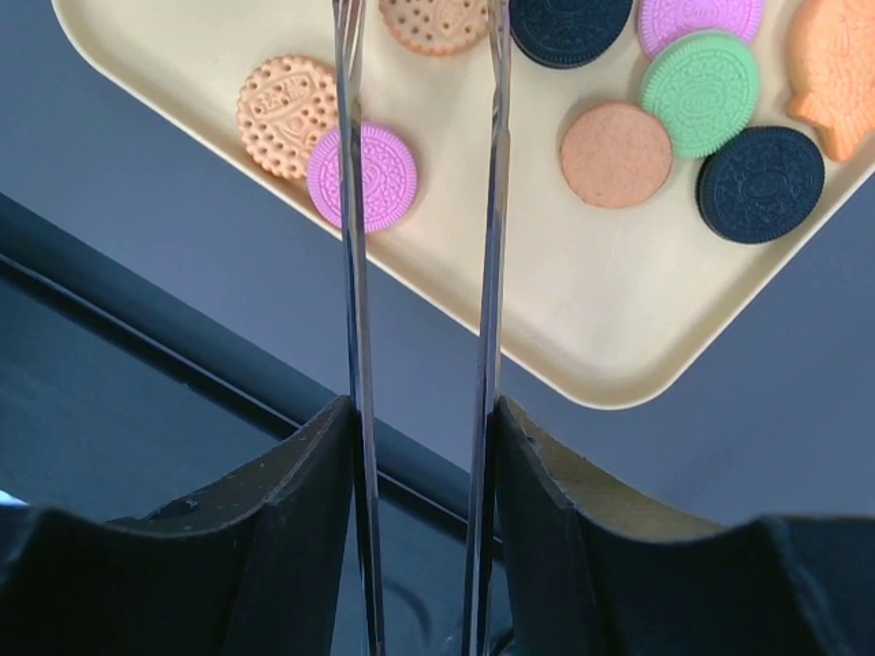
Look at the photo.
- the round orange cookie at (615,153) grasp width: 4.2 cm
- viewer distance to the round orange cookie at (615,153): 21.0 cm
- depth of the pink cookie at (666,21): 19.8 cm
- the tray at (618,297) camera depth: 24.1 cm
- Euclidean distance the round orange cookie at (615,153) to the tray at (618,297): 6.4 cm
